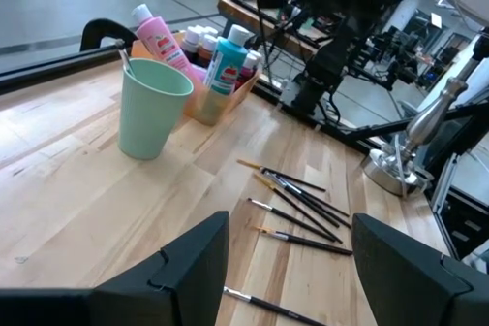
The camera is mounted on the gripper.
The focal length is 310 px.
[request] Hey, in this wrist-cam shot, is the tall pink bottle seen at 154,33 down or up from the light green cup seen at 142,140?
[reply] up
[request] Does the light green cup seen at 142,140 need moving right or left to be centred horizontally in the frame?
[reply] right
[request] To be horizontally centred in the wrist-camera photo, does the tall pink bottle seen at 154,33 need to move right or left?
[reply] right
